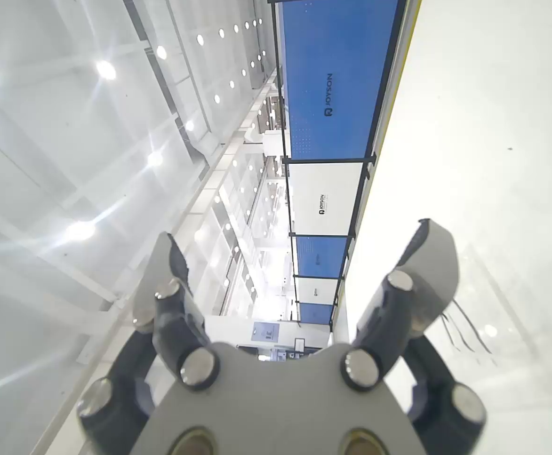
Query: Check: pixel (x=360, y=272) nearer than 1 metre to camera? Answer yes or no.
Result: Yes
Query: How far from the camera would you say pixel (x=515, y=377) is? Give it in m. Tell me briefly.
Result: The depth of pixel (x=515, y=377) is 0.14 metres.
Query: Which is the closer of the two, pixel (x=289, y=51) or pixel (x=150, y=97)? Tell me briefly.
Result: Of pixel (x=289, y=51) and pixel (x=150, y=97), the camera is closer to pixel (x=289, y=51).
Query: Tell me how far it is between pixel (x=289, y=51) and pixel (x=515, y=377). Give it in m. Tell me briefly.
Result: The distance of pixel (x=289, y=51) from pixel (x=515, y=377) is about 1.62 metres.
